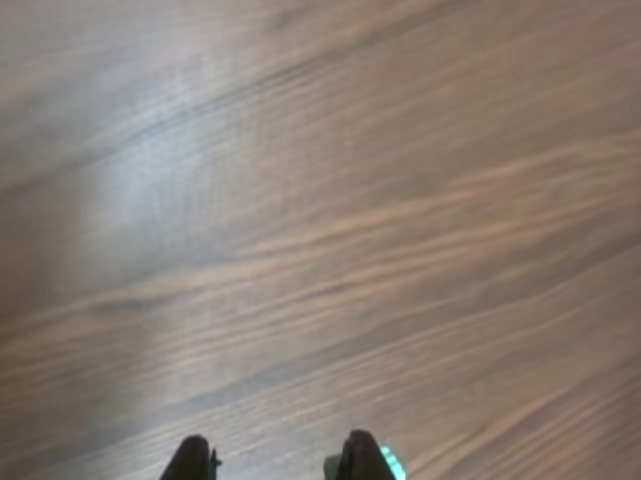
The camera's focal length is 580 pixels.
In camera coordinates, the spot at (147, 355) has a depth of 12.3 inches.
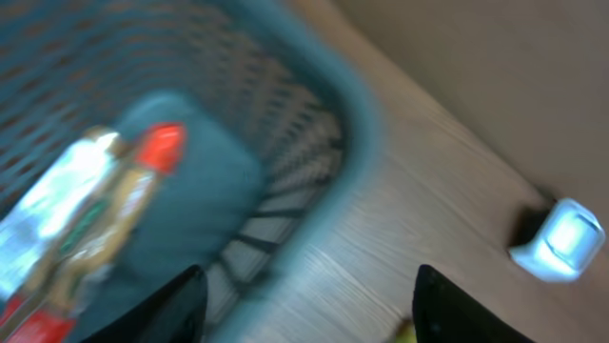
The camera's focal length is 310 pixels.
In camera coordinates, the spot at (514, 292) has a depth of 22.6 inches.
